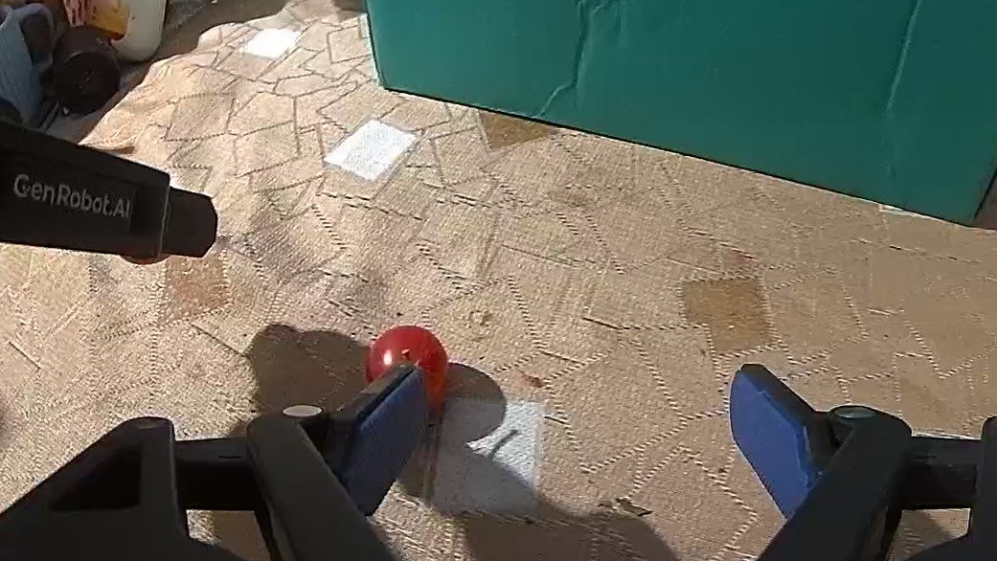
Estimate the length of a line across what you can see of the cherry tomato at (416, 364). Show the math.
Actual size ≈ 2.4 cm
Endpoints: (373, 343), (444, 378)
Size in the image = sqrt((444 - 373)^2 + (378 - 343)^2) = 79 px
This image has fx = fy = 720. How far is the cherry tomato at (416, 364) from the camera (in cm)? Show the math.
Distance from the camera = focal length * actual size / size in the image = 720 * 2.4 / 79 = 21.9 cm
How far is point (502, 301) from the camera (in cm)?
24.2
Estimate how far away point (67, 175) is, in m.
0.10
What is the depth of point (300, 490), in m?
0.07
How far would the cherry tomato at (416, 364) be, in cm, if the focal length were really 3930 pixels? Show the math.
Distance from the camera = focal length * actual size / size in the image = 3930 * 2.4 / 79 = 119.4 cm
